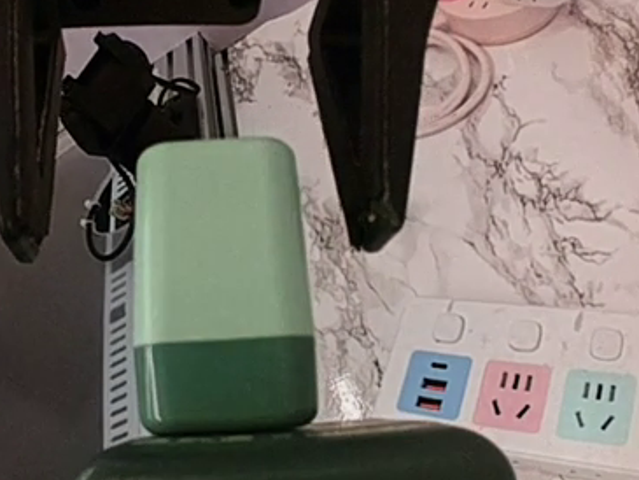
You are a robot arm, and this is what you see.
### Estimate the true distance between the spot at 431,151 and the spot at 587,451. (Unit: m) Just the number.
0.241

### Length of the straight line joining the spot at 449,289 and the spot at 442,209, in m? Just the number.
0.060

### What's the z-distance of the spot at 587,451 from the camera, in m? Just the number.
0.243

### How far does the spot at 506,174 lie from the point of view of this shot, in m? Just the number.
0.382

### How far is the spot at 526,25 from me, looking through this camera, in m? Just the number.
0.428

